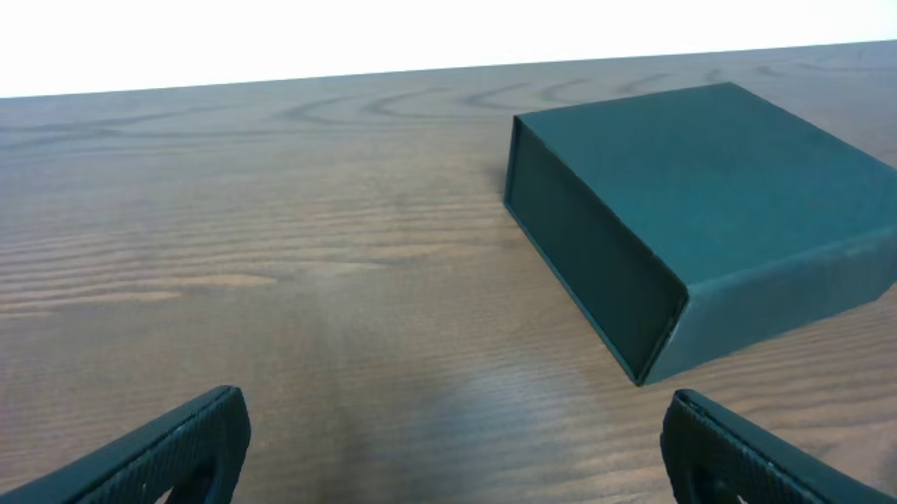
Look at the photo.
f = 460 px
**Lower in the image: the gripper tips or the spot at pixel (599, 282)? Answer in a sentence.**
The gripper tips are lower in the image.

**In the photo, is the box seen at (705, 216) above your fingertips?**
Yes.

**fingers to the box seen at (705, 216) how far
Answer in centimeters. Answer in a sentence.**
The separation between the fingertips and the box measures 21.1cm.

